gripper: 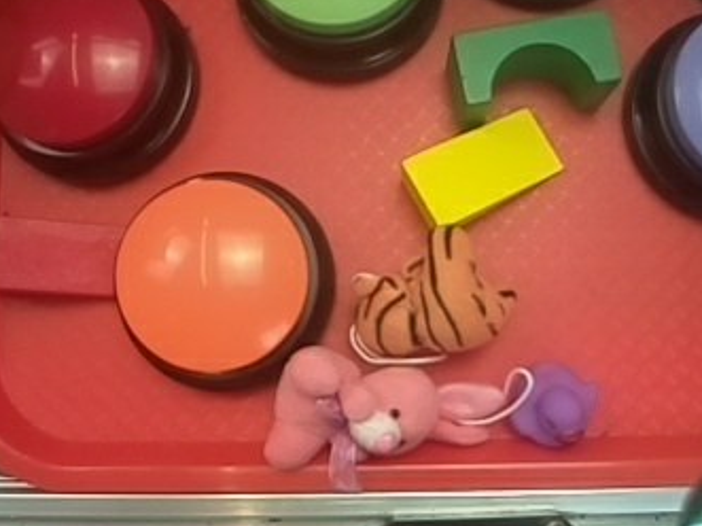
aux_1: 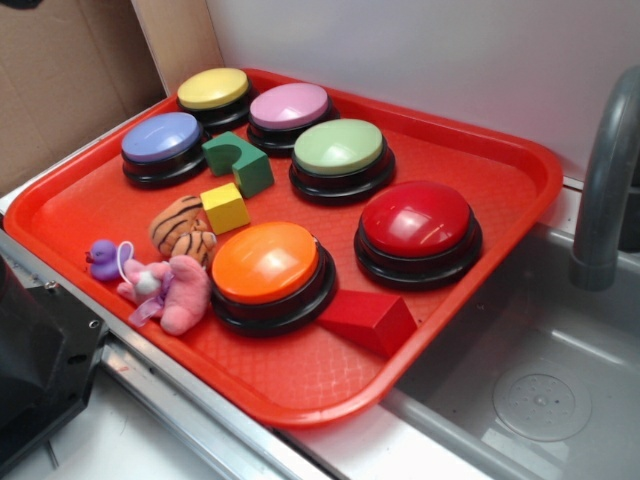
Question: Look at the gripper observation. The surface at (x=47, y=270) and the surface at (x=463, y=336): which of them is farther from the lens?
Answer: The surface at (x=47, y=270).

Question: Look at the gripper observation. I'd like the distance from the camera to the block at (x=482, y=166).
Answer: Around 27.6 cm.

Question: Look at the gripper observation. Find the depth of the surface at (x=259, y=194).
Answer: Around 26.7 cm.

